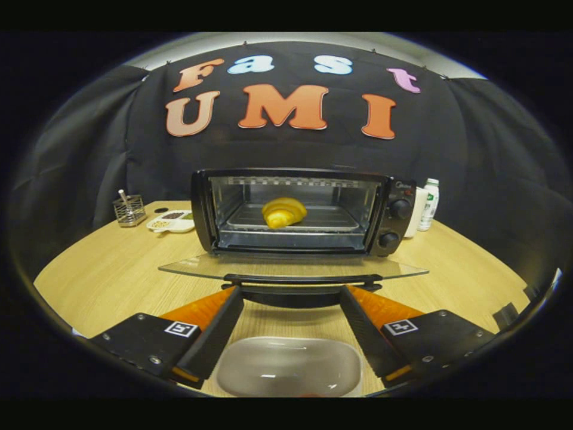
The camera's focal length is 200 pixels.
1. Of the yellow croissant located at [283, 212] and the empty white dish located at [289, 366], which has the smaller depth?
The empty white dish is in front.
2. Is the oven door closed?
No, the oven door is folded down open.
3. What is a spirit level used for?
A spirit level is used to check whether a surface is perfectly horizontal or vertical.
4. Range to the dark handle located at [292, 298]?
Maybe 139 mm.
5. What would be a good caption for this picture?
A robotic gripper faces an open toaster oven with a golden pastry inside.
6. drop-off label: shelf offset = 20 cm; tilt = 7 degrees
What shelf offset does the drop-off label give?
The label gives a shelf offset of 20 cm.
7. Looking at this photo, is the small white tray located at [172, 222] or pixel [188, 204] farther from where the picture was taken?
Pixel [188, 204] is deeper.
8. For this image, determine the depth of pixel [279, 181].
I'd estimate 283 mm.
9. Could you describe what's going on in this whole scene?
A gripper with two dark and orange fingers faces an open toaster oven on a light wooden table, with a yellow, croissant-like item inside. A pale, rounded dish sits in front, and a few small items stand to either side. Behind it all hangs a black cloth with large colorful letters.
